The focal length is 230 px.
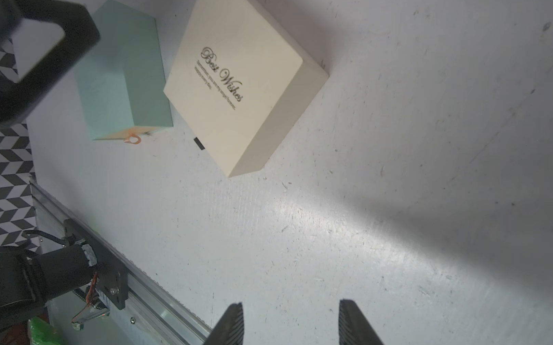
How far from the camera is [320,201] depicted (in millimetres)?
148

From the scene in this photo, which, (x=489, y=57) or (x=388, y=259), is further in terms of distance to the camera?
(x=388, y=259)

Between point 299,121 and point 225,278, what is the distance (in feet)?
0.474

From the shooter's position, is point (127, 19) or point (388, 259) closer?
point (388, 259)

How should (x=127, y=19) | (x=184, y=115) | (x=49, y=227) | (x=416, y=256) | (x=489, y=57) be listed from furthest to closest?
(x=49, y=227)
(x=127, y=19)
(x=184, y=115)
(x=416, y=256)
(x=489, y=57)

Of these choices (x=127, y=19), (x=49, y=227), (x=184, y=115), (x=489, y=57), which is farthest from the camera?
(x=49, y=227)

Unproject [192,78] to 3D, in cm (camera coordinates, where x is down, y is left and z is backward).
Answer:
(-5.6, 5.4, -14.5)

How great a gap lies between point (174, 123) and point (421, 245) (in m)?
0.201

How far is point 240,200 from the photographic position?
0.589 feet

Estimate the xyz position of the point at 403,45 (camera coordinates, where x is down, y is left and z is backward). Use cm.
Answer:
(-5.7, -6.1, -11.6)

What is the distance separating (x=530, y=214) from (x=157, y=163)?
0.850 feet

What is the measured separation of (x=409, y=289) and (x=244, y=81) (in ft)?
0.461

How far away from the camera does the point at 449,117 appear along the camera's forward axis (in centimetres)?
11.3

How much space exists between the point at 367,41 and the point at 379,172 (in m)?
0.065

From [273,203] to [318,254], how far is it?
1.74 inches

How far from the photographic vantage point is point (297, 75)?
113mm

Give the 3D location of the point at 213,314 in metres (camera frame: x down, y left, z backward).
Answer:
(0.128, 0.061, -0.216)

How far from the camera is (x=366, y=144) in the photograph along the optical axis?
0.131 meters

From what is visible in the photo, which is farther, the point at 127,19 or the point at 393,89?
the point at 127,19

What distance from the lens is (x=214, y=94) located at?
0.137m

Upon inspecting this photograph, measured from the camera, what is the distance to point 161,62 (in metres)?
0.199

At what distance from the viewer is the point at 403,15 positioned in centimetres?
11.5

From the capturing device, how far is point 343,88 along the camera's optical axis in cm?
13.1
